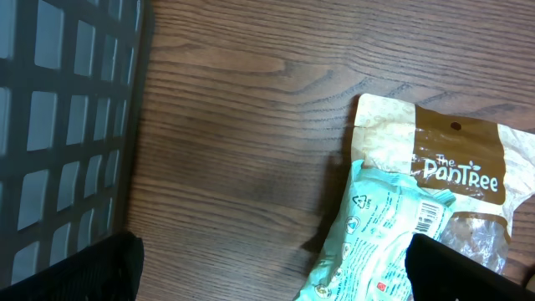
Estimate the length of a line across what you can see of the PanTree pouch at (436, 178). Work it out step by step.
Physical size ≈ 12.9 cm
Opposite edges: (352, 152), (518, 204)
Size in pixels = √((518 - 352)² + (204 - 152)²) = 174 px
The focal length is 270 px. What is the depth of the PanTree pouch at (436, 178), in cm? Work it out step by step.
Distance = focal length · physical size / size in pixels = 270 · 12.9 / 174 = 20.0 cm
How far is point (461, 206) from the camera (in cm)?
19.4
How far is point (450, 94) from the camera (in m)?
0.218
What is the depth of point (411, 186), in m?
0.189
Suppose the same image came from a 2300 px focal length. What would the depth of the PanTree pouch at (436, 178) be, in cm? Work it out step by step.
Distance = focal length · physical size / size in pixels = 2300 · 12.9 / 174 = 170.5 cm
